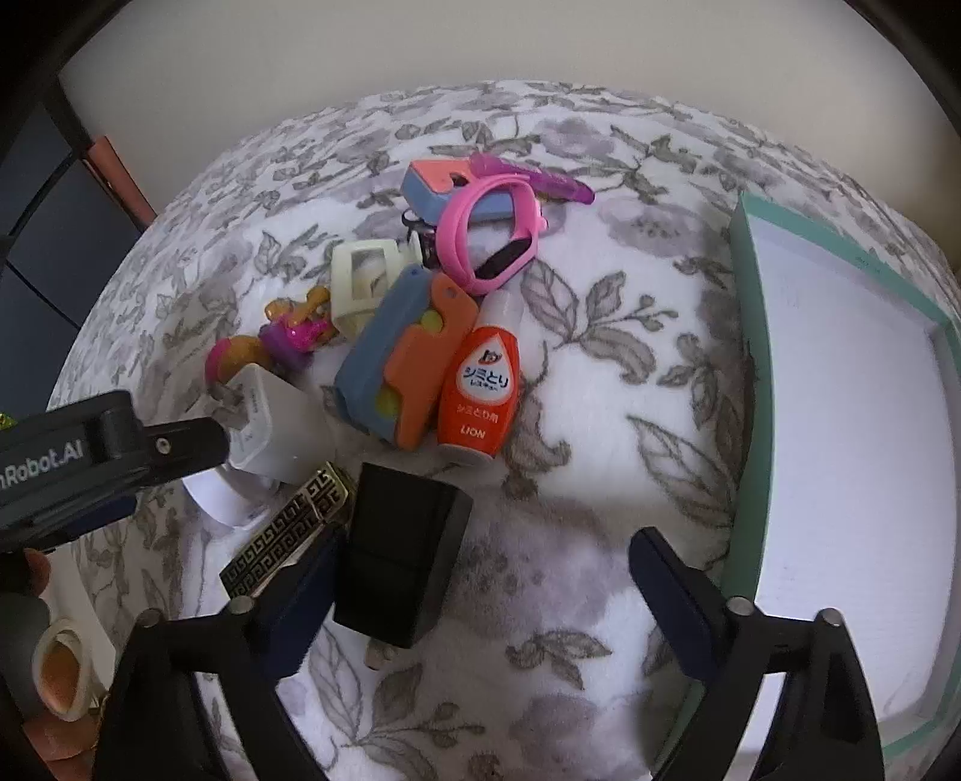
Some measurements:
For the blue-orange toy at x=388, y=383, the width is 3.6 cm.
The vector from the floral blanket at x=545, y=673 to the blue-orange toy at x=388, y=383 has a length of 12.1 cm.
